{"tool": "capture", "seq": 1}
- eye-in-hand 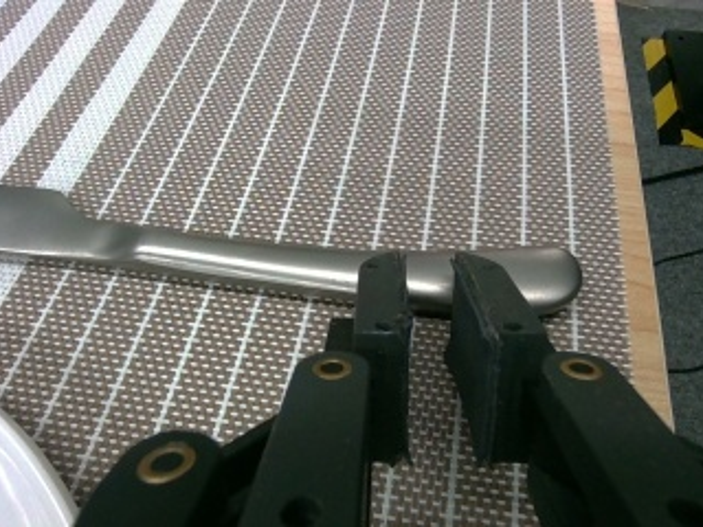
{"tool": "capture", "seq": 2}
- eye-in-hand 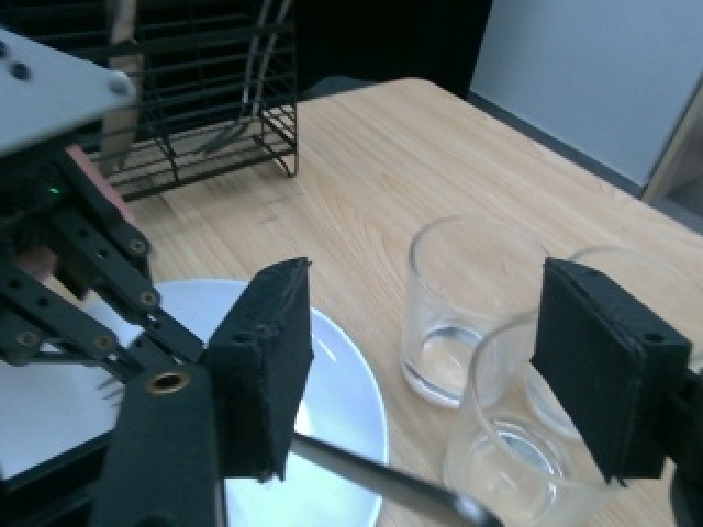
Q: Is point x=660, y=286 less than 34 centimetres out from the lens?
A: yes
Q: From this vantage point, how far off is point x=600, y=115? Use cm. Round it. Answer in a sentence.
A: In this image, the depth of point x=600, y=115 is roughly 144 centimetres.
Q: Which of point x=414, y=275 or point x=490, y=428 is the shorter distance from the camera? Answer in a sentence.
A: Point x=414, y=275 and point x=490, y=428 differ in depth, and the closer of them is point x=490, y=428.
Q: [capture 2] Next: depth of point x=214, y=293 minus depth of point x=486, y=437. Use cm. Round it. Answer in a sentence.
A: Along the optical axis, point x=214, y=293 is offset behind point x=486, y=437 by 12 centimetres.
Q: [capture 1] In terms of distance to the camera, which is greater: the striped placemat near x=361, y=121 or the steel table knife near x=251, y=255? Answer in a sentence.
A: Of the striped placemat near x=361, y=121 and the steel table knife near x=251, y=255, the one with the larger depth is the striped placemat.
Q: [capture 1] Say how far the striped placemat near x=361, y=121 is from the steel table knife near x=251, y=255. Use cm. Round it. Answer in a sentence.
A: The distance separating the striped placemat near x=361, y=121 and the steel table knife near x=251, y=255 is roughly 6 centimetres.
